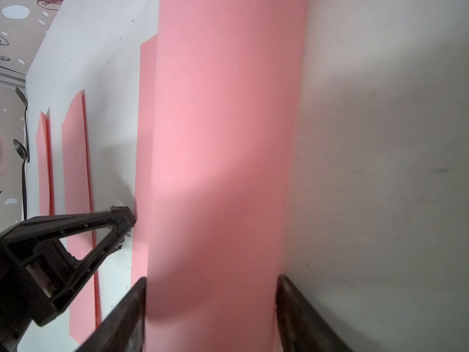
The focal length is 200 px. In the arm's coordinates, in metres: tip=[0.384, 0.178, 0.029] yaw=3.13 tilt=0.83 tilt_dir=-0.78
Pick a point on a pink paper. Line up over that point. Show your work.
Pink paper: pixel (148, 48)
Going straight down, the gripper lands at: (235, 273)
Offset right in the picture ≈ -0.083 m
Offset up in the picture ≈ 0.157 m
Picture right, in the arm's axes = (cos(yaw), sin(yaw)) = (cos(3.13), sin(3.13)) = (-1.000, 0.012)
Picture up, in the arm's axes = (-sin(yaw), cos(yaw)) = (-0.012, -1.000)
Move = offset right * picture right + offset up * picture up = -0.083 * (-1.000, 0.012) + 0.157 * (-0.012, -1.000) = (0.081, -0.158) m
Target = tip + move = (0.384, 0.178) + (0.081, -0.158) = (0.465, 0.020) m
Distance to move = sqrt(0.081^2 + (-0.158)^2) = 0.178 m
Lined up to begin with (within 0.02 m)? 0.178 >= 0.02, so no
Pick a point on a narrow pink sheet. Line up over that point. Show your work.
Narrow pink sheet: pixel (74, 145)
Going straight down, the gripper lands at: (235, 273)
Offset right in the picture ≈ -0.269 m
Offset up in the picture ≈ 0.102 m
Picture right, in the arm's axes = (cos(yaw), sin(yaw)) = (cos(3.13), sin(3.13)) = (-1.000, 0.012)
Picture up, in the arm's axes = (-sin(yaw), cos(yaw)) = (-0.012, -1.000)
Move = offset right * picture right + offset up * picture up = -0.269 * (-1.000, 0.012) + 0.102 * (-0.012, -1.000) = (0.268, -0.105) m
Target = tip + move = (0.384, 0.178) + (0.268, -0.105) = (0.652, 0.073) m
Distance to move = sqrt(0.268^2 + (-0.105)^2) = 0.288 m
Lined up to begin with (within 0.02 m)? 0.288 >= 0.02, so no
